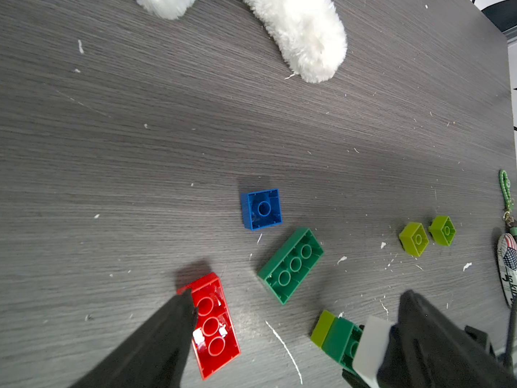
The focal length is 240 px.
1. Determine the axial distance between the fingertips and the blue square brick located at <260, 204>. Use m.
About 0.129m.
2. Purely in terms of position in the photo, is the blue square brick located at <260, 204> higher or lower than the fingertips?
Higher.
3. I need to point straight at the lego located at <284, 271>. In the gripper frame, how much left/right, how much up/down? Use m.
Left 0.007m, then down 0.091m.
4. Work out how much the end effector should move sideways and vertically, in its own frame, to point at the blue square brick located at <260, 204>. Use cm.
Left 2.9cm, then down 4.1cm.
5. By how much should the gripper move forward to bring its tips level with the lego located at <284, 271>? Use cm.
About 10.1cm.
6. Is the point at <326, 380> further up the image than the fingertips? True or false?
False.
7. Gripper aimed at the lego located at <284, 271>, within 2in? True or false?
False.
